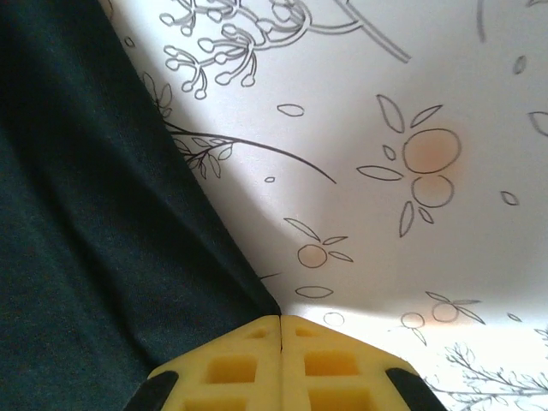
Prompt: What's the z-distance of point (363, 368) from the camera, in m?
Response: 0.065

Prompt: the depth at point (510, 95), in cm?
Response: 7.1

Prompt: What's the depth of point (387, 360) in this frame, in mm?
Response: 65

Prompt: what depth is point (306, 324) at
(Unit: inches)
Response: 3.3

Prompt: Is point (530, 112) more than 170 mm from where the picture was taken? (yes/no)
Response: no

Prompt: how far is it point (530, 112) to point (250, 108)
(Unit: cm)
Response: 6.4

